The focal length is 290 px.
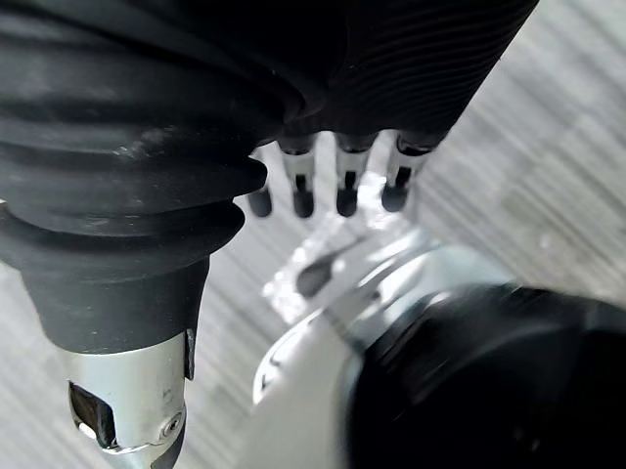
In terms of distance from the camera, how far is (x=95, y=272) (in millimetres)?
51

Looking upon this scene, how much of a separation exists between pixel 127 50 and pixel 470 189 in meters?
0.61

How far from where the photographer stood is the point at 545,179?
0.54 meters

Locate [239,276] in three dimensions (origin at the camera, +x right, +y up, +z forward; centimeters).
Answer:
(-13.4, -6.1, 58.8)

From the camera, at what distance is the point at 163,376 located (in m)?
0.07

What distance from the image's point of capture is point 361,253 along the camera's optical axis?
1.856 feet

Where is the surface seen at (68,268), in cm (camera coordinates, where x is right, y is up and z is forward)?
(-4.1, -0.4, 5.1)

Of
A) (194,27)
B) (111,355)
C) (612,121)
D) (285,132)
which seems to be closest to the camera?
(194,27)

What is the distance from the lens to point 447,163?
1.781 ft

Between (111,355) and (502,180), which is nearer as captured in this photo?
(111,355)

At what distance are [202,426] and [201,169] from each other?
0.72 metres

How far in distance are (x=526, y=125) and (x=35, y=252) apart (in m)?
0.69

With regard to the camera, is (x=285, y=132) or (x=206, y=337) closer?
(x=285, y=132)

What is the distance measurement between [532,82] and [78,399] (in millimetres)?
727

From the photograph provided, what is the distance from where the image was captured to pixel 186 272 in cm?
6.5

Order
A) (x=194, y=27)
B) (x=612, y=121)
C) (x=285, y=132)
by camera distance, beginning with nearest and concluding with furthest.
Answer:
(x=194, y=27), (x=285, y=132), (x=612, y=121)

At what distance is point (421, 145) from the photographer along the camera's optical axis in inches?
4.17

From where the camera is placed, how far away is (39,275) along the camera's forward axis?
2.09 inches

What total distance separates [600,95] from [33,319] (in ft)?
3.96

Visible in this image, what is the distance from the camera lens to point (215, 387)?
612 mm

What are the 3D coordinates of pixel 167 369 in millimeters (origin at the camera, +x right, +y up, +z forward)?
(-35, -32, 74)

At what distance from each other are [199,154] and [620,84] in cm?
80.2

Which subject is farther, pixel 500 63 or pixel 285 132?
pixel 500 63
